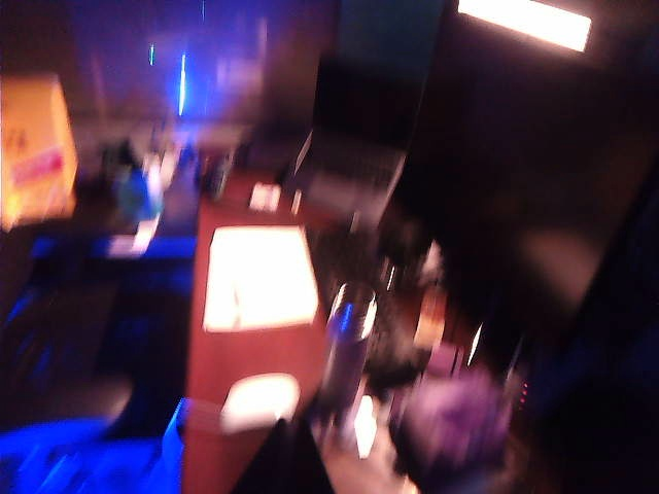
The spot at pixel column 80, row 138 is further than the spot at pixel column 104, row 328 by how much? Measure in metres. Reply in plain English. Answer: The spot at pixel column 80, row 138 is 0.33m farther back.
distance from camera to the spot at pixel column 242, row 365? Measure in metres. Reply in plain English. Answer: 0.83m, roughly.
Which is at a greater distance from the camera, the spot at pixel column 343, row 205 or the spot at pixel column 212, row 87? Reply in plain English. Answer: The spot at pixel column 212, row 87 lies farther out.
Compute the depth of the spot at pixel column 291, row 101 in camera coordinates. Measure in metres. Reply in plain English. Answer: 1.62m or so.
How far does the camera sit from the spot at pixel column 157, row 24? Measure in metres. Reply in plain English. Answer: I'd estimate 1.42m.
What's the as-the-crow-flies distance from the spot at pixel column 242, row 365 to the spot at pixel column 104, row 328? Measure in metres. Reply in plain English. Answer: I get 0.56m.
